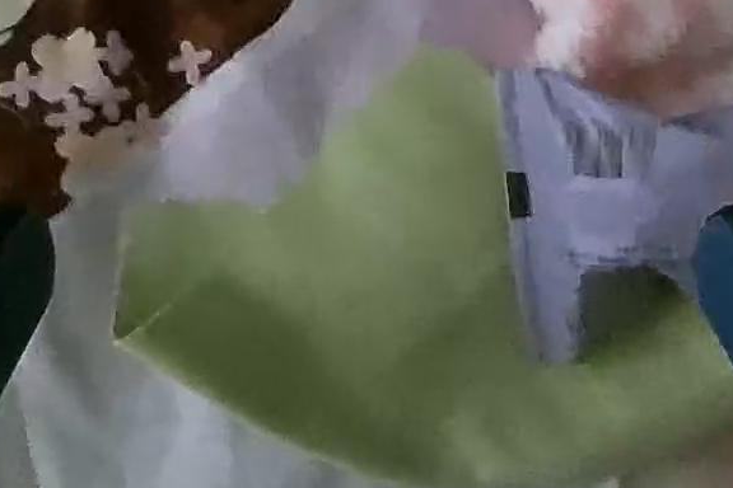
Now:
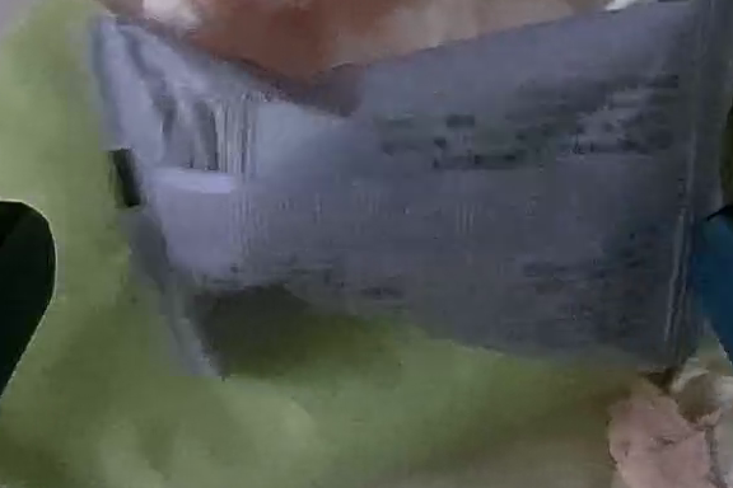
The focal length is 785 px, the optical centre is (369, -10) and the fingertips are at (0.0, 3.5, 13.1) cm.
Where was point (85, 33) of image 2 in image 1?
[498, 78]
